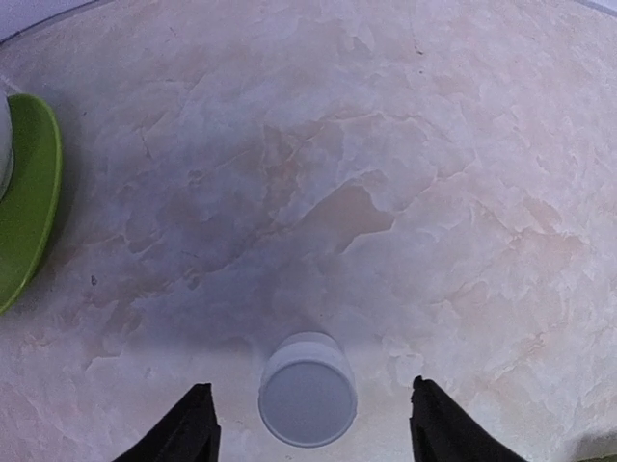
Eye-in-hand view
Q: Out of the spot at pixel (577, 103) and the spot at pixel (112, 376), which one is the farther away?
A: Farther: the spot at pixel (577, 103)
Q: Tell which is farther away: the spot at pixel (142, 307) or the spot at pixel (179, 14).
A: The spot at pixel (179, 14) lies farther out.
Q: The spot at pixel (142, 307) is how far from the spot at pixel (577, 103) in centimeters? Roughly is fine.
A: About 30 cm apart.
Q: From the spot at pixel (563, 106), how far is the spot at pixel (179, 14) in centimeters? Roughly is fine.
A: Somewhere around 27 cm.
Q: Report the point-to-point distance between the spot at pixel (44, 435) and the spot at pixel (594, 258). Report lengths in centimeters. Roughly is fine.
A: That's roughly 35 cm.
Q: please estimate depth for the spot at pixel (44, 435)
Report lengths in centimeters. Roughly is fine.
A: The depth is 14 cm.
